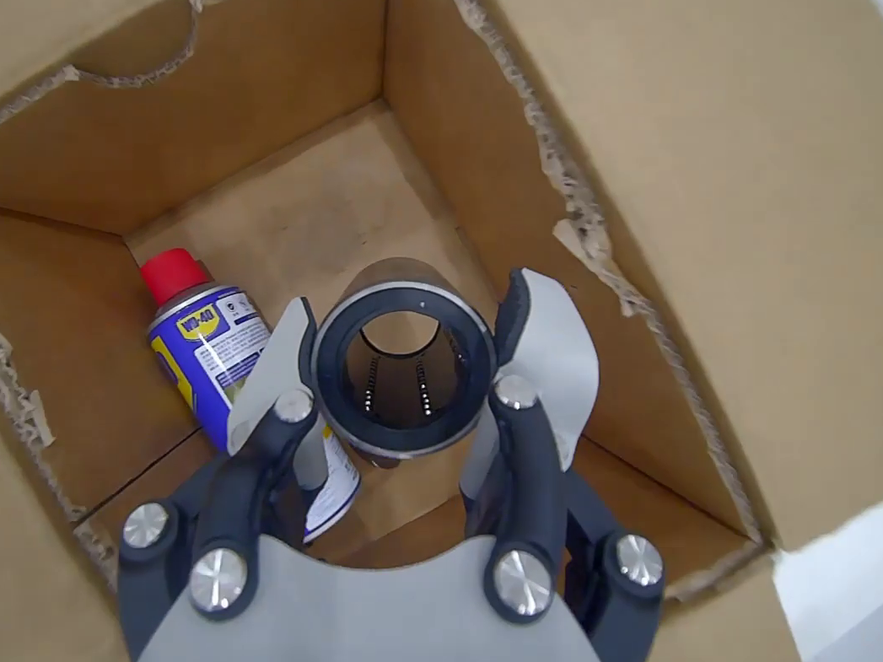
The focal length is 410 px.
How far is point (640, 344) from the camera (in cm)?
16.0
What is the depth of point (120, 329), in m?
0.226
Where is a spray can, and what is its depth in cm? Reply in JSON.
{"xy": [209, 336], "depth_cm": 22.5}
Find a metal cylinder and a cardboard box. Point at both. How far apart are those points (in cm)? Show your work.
Metal cylinder: pixel (404, 336), depth ≈ 28.8 cm
Cardboard box: pixel (648, 94), depth ≈ 13.7 cm
Gap across the image ≈ 12.8 cm
Depth gap = 28.8 - 13.7 = 15.1 cm
Distance = sqrt(gap across the image^2 + depth gap^2) = sqrt(12.8^2 + 15.1^2) = 19.8 cm
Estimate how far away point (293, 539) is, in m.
0.082
